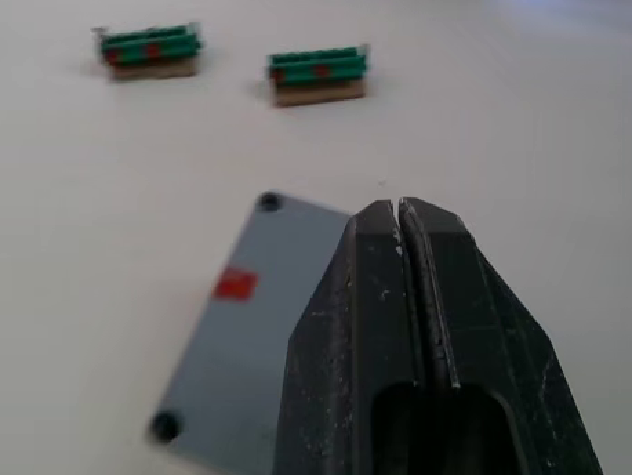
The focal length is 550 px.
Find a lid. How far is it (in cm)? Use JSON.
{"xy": [244, 321], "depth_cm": 14.7}
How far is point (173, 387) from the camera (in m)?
0.137
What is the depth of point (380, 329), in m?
0.063
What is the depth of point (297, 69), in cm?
25.5
